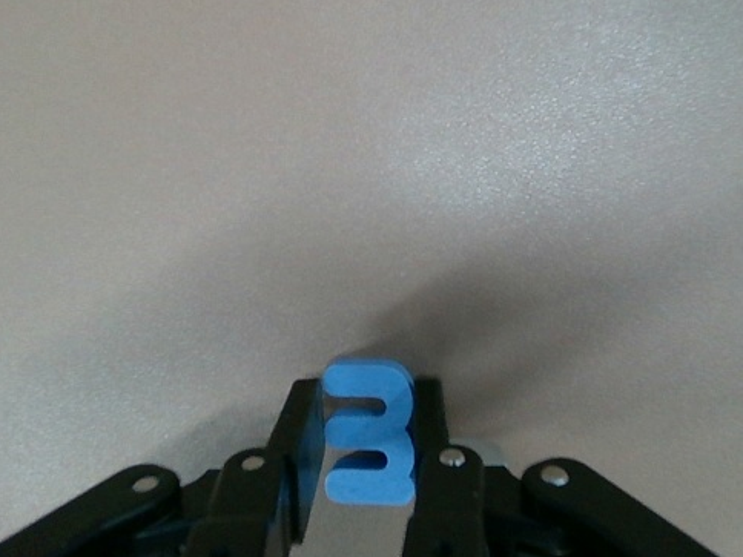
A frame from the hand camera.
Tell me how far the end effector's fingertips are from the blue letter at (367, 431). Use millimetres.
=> about 17 millimetres
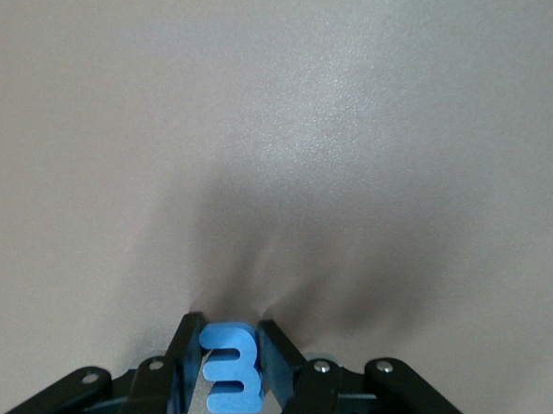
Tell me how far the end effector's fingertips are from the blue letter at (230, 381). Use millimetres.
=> about 20 millimetres
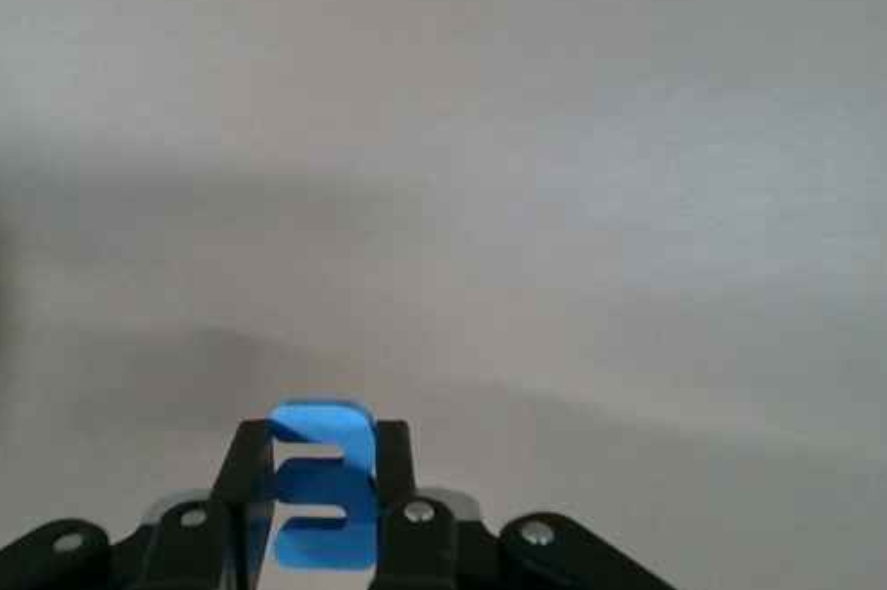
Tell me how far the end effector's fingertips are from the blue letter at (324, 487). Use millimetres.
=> about 18 millimetres
